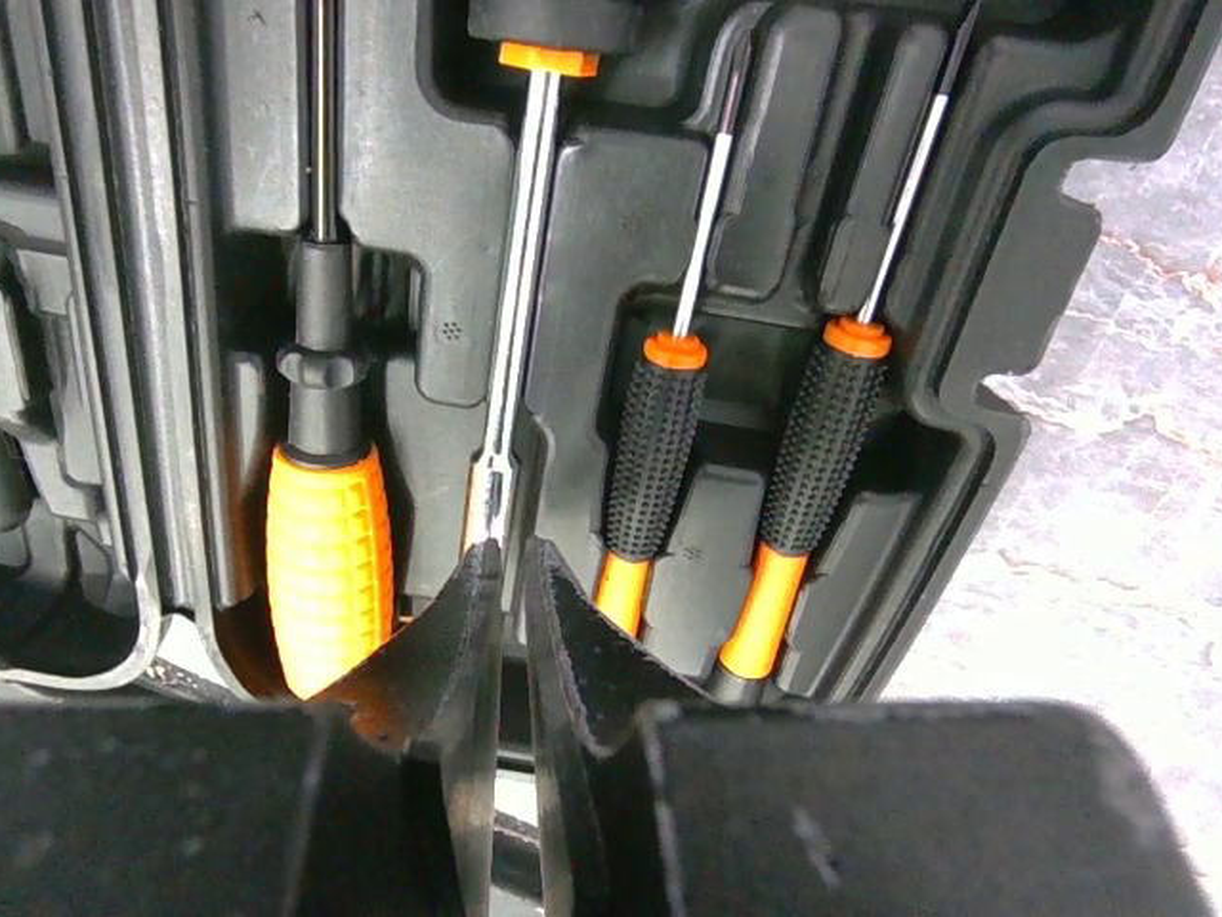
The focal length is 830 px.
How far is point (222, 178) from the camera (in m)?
0.138
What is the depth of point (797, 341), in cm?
15.6
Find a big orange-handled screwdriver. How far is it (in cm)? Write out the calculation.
Pixel: (837, 392)
Endpoints: (821, 340), (883, 360)
Apparent size = sqrt((883 - 821)**2 + (360 - 340)**2) = 65 px
Physical size ~ 1.1 cm
Depth = focal length * physical size / apparent size = 830 * 1.1 / 65 = 14.0 cm
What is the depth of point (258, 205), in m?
0.140
